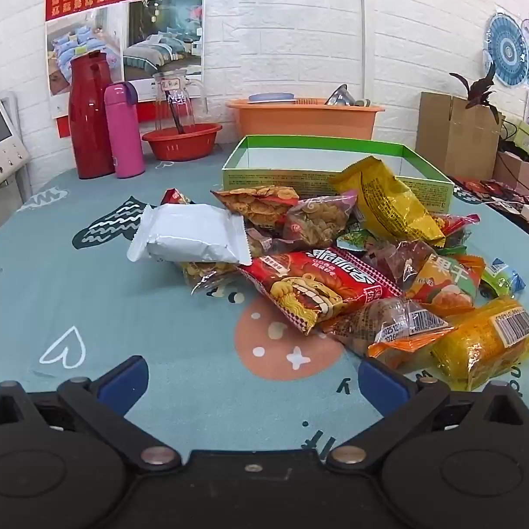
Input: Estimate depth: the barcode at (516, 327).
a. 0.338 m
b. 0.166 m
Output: b.
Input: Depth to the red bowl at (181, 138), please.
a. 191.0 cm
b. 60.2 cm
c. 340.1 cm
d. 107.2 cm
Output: b.
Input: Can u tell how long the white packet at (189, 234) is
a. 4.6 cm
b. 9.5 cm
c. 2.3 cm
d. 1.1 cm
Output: b.
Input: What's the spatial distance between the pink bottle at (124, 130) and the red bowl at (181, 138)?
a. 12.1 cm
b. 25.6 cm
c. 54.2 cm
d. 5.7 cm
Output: a.
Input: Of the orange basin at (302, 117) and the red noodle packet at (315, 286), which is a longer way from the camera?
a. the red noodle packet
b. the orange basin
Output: b.
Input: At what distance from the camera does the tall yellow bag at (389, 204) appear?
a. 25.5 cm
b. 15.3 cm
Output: a.
